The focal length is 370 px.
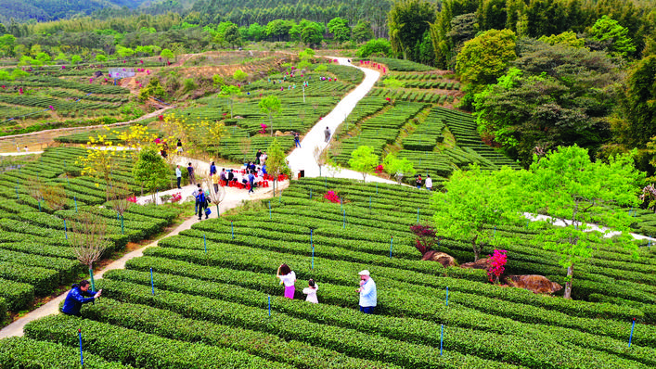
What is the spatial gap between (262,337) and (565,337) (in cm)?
998

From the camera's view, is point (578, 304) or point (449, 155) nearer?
point (578, 304)

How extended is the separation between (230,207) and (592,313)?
72.7ft

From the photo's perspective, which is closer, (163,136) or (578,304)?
(578,304)

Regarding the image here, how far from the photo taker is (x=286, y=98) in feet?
234

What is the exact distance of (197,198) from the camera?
2417 cm

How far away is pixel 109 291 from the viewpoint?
562 inches

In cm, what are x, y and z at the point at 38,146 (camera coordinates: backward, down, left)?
(-5544, -564, 4347)

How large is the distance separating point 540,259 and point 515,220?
401cm

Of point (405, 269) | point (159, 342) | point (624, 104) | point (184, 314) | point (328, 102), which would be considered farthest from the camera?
point (328, 102)

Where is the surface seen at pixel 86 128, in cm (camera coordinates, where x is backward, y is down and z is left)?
(-6875, -1045, 4493)

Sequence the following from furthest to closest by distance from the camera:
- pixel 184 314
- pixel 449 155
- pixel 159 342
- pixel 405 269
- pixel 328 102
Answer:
pixel 328 102 → pixel 449 155 → pixel 405 269 → pixel 184 314 → pixel 159 342

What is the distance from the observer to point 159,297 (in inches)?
539

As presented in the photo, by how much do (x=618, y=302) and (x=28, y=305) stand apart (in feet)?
78.3

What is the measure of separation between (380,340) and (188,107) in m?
75.7

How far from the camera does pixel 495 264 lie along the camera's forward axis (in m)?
16.5

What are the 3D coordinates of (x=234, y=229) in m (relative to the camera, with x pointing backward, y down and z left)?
(-21.19, 2.58, 5.38)

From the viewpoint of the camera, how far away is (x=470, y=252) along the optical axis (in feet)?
65.4

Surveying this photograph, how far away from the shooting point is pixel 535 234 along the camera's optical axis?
23438 millimetres

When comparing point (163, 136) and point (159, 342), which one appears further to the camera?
point (163, 136)

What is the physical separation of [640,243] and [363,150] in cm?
2031

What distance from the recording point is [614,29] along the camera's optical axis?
6056cm

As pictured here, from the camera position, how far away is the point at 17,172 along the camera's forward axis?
36.2 meters
